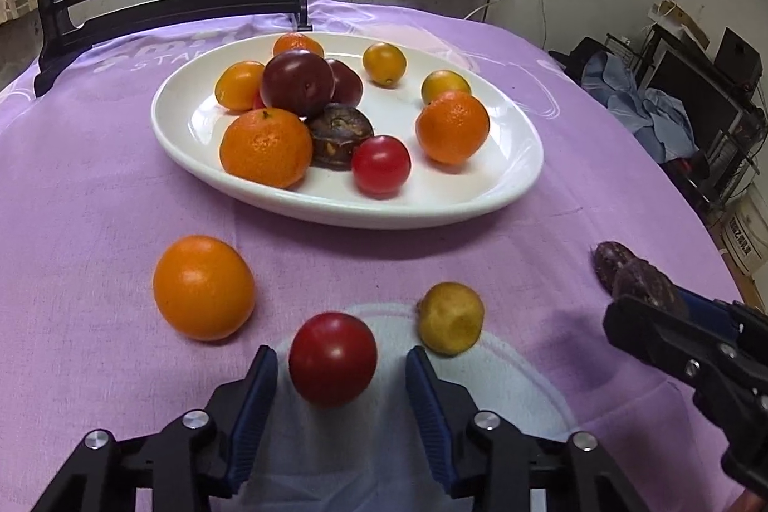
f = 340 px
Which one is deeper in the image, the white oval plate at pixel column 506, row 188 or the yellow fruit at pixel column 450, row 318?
the white oval plate
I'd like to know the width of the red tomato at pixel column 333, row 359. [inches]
approximately 1.1 inches
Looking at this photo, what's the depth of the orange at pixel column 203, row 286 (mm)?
approximately 106 millimeters
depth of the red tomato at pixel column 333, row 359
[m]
approximately 0.102 meters
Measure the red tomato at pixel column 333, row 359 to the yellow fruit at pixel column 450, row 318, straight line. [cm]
approximately 4.7 centimeters
